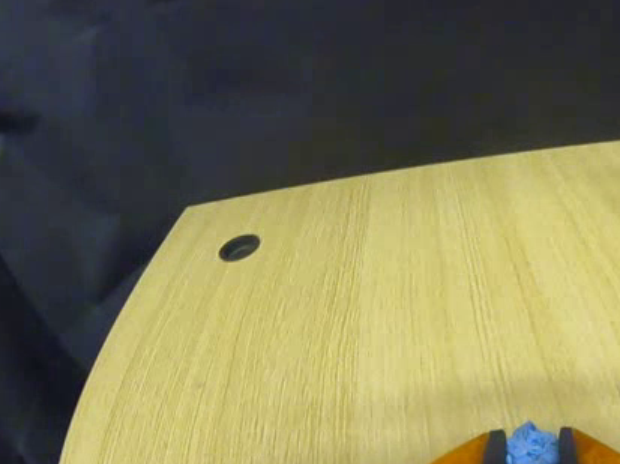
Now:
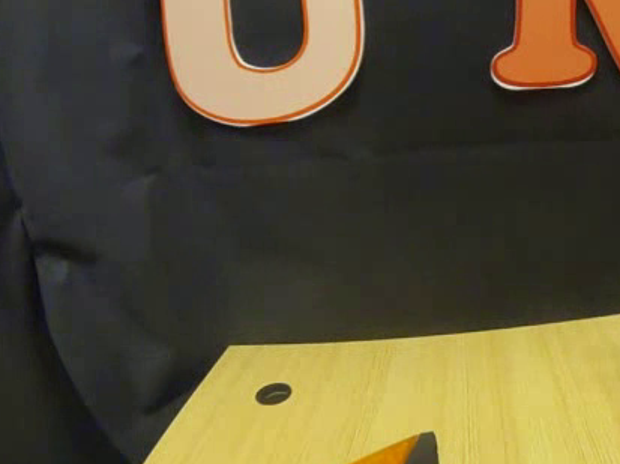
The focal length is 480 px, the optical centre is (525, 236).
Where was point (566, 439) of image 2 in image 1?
[582, 271]
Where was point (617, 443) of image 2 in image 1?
out of view
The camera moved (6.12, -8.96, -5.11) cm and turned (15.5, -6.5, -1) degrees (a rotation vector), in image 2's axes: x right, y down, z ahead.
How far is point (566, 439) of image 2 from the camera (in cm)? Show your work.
Same point in image 1: (582, 271)
Lens distortion: too large to triangulate
Estimated depth ≈ 48.6 cm
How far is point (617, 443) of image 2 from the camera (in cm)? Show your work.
Same point in image 1: out of view, so can't triangulate
Estimated depth ≈ 47.2 cm
